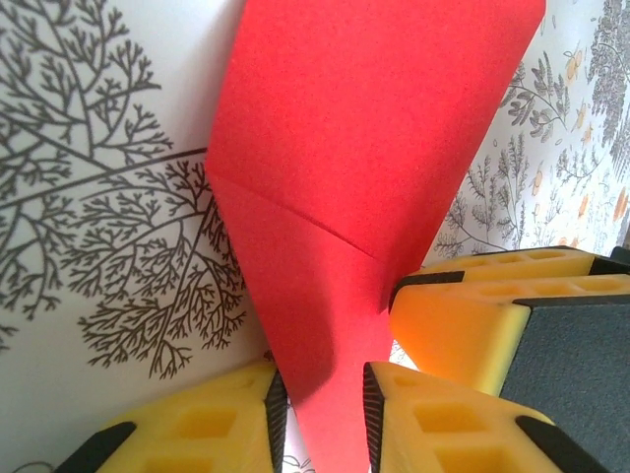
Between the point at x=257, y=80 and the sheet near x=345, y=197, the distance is 1.5 in.
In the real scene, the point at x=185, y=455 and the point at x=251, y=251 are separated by 1.5 in, point to point.
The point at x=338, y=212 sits 3.9 in from the camera.
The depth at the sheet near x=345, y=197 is 3.9 in.
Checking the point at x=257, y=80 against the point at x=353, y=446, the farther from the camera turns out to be the point at x=353, y=446.
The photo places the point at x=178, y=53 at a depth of 2.5 in.
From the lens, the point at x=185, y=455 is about 2.3 in away.
